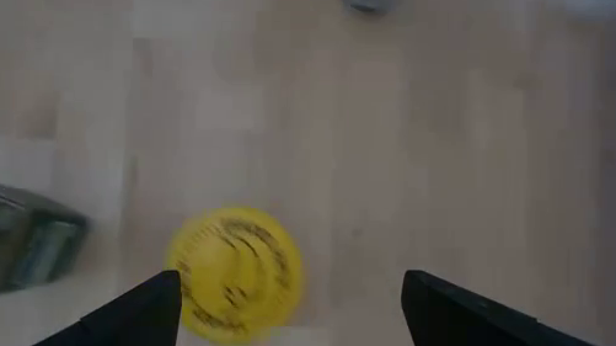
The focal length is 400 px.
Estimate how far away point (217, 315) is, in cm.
13.4
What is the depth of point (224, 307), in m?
0.134
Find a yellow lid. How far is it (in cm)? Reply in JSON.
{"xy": [232, 272], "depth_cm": 13.4}
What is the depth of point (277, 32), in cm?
25.3
